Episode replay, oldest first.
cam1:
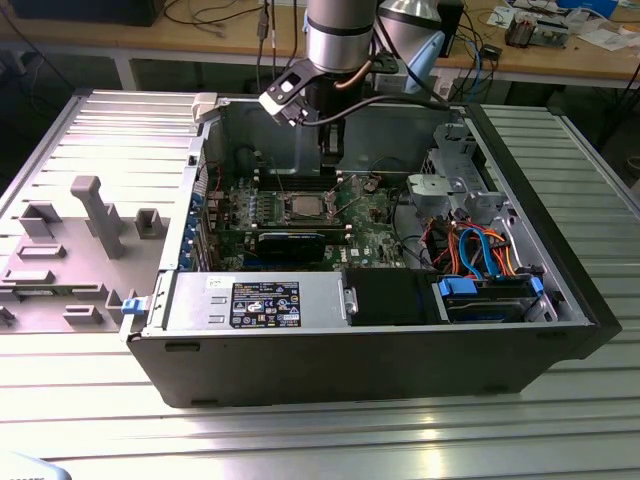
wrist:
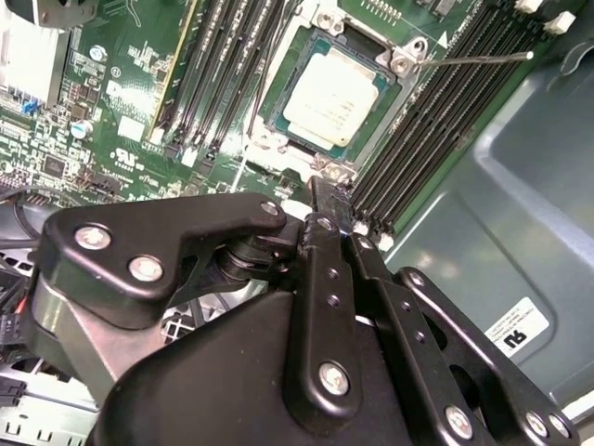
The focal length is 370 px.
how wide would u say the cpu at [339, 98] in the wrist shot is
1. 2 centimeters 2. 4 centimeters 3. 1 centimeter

2

